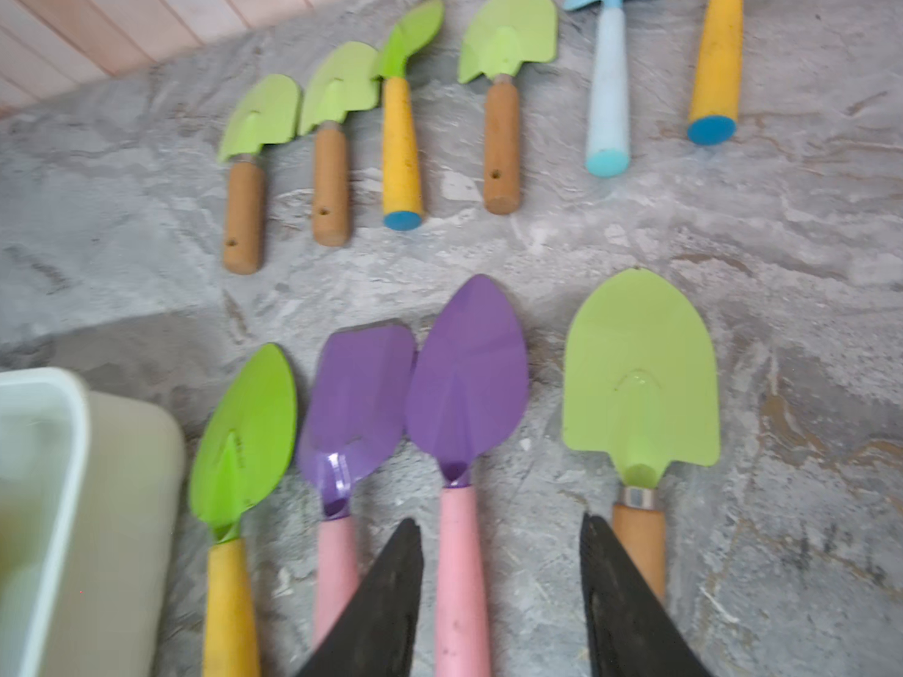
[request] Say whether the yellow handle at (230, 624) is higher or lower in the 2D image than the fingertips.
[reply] lower
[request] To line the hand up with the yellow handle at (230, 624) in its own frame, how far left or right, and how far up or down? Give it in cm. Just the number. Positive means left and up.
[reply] [13.8, -13.4]
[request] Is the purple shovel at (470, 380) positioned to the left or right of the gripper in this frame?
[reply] left
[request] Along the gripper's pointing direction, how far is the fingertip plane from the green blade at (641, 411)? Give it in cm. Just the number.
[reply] 9.2
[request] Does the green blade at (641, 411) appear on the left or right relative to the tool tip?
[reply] right
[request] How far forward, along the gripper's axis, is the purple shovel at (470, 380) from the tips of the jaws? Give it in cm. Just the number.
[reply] 11.3
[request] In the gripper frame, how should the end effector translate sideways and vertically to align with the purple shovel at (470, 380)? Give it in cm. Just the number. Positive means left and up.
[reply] [2.0, -3.9]
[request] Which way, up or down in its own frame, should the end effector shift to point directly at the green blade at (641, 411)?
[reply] down
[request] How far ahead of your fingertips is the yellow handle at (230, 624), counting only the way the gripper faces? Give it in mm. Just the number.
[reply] 53
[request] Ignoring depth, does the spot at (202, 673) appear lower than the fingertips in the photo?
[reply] yes
